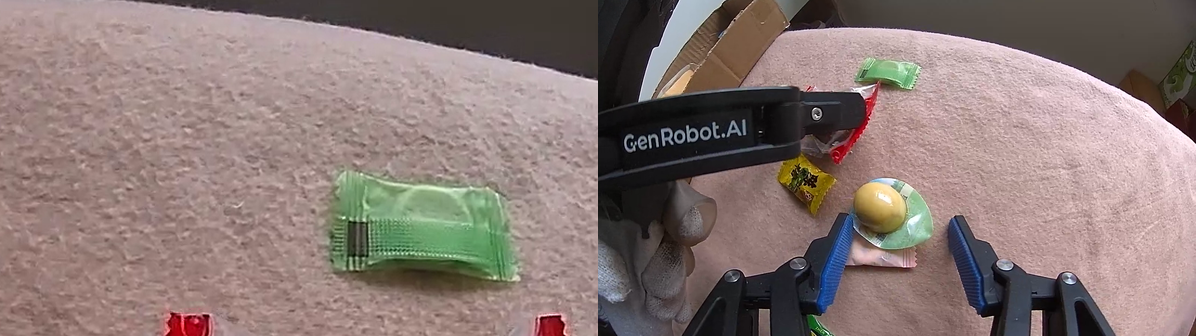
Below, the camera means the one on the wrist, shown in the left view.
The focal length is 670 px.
Prompt: Looking at the picture, what's the actual width of the light green packet @ (422, 232)? Round it.
Response: 2 centimeters

Prompt: Where along the depth axis is the light green packet @ (422, 232), counting from the camera? Round it.
Response: 16 centimeters

